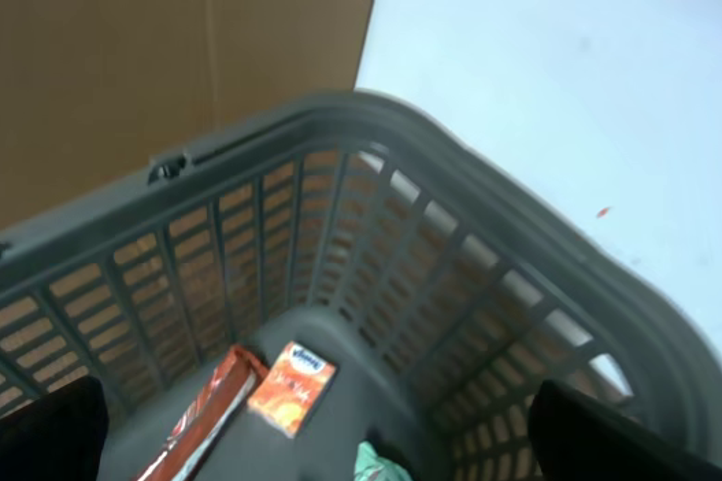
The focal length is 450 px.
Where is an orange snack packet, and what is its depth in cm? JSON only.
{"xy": [282, 399], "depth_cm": 39.7}
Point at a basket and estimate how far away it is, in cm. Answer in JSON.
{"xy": [322, 230], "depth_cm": 38.5}
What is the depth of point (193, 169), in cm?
25.8
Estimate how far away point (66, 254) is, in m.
0.235
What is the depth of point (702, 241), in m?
0.381
